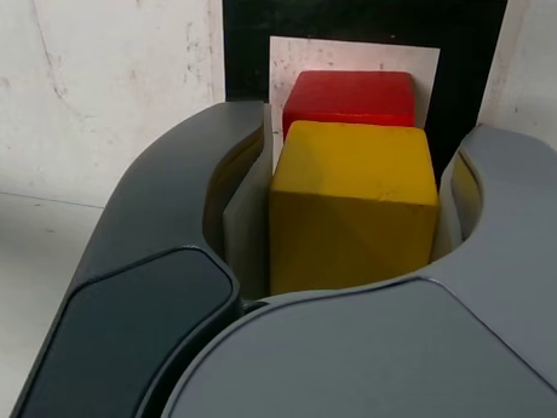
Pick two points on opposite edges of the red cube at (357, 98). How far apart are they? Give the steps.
True size ≈ 4.3 cm
Edges: (285, 105), (413, 94)
Apparent size = √((413 − 285)² + (105 − 94)²) = 128 px
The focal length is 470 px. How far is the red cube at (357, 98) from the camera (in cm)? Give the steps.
Depth = focal length × true size ÷ apparent size = 470 × 4.3 ÷ 128 = 15.8 cm
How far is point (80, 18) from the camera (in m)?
0.189
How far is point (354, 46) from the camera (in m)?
0.172
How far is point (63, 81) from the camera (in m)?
0.205
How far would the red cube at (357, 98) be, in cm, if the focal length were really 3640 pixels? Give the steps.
Depth = focal length × true size ÷ apparent size = 3640 × 4.3 ÷ 128 = 122.3 cm
